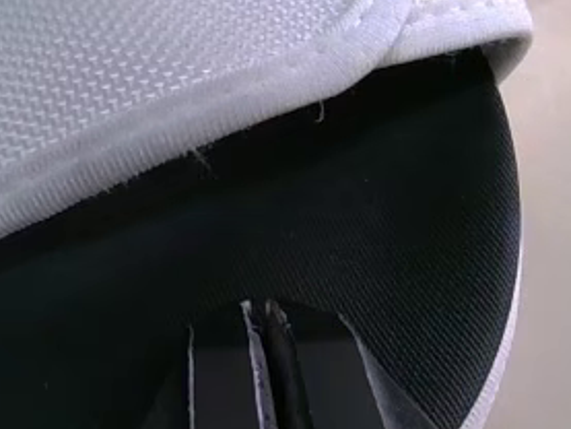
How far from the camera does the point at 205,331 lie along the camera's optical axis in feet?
0.29

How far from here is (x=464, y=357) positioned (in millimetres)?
101

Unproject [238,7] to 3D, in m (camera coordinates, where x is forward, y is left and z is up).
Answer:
(0.099, 0.006, 0.025)

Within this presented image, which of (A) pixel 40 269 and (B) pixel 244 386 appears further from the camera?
(A) pixel 40 269

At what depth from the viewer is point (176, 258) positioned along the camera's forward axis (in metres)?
0.10

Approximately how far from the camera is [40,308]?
9.9 cm

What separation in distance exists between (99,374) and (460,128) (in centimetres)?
5.9

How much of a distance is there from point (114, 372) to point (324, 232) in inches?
1.29

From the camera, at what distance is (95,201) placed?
10.4 centimetres

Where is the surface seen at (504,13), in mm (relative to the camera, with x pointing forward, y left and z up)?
(109, -28, 26)

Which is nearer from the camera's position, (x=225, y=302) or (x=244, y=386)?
(x=244, y=386)

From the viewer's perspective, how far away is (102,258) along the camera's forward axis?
0.334ft

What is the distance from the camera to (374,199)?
10.9 cm

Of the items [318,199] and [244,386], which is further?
[318,199]

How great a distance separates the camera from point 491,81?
11.7 centimetres

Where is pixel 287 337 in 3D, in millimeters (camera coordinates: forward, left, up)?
(87, 0, -13)

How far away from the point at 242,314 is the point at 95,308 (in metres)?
0.02

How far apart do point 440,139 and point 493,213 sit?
0.041ft

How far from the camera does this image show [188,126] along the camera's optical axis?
3.71 inches
